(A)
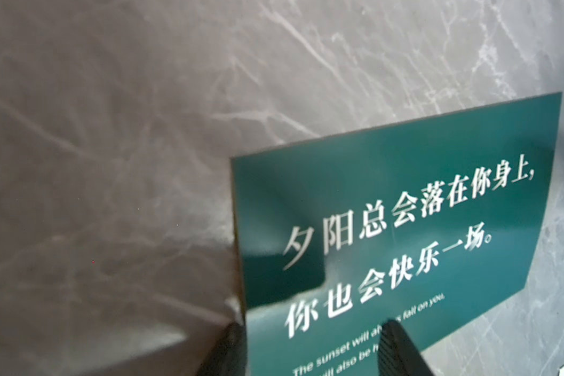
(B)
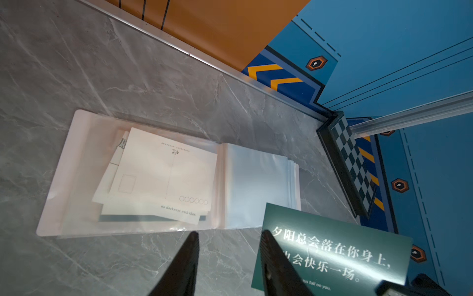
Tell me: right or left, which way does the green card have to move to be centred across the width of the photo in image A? left
